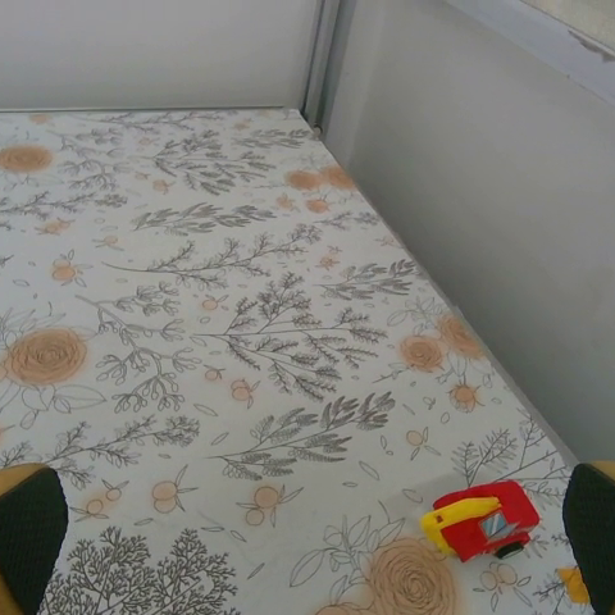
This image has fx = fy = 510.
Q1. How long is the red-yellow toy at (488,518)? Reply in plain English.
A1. The longest measurement of the red-yellow toy at (488,518) is around 0.051 m.

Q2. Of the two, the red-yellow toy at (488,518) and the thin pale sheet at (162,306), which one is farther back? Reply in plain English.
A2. In terms of distance to the camera, between the red-yellow toy at (488,518) and the thin pale sheet at (162,306) the larger belongs to the thin pale sheet.

